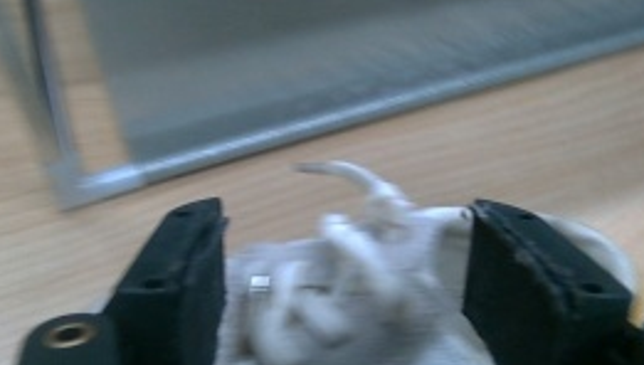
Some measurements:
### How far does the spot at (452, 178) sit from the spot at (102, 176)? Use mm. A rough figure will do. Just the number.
151

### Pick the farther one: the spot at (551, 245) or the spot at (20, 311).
spot at (20, 311)

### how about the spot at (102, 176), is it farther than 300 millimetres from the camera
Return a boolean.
false

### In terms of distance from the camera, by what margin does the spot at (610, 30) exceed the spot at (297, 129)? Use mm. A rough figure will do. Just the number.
79

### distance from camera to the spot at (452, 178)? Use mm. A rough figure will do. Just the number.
244

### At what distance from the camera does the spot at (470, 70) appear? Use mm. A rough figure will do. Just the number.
291

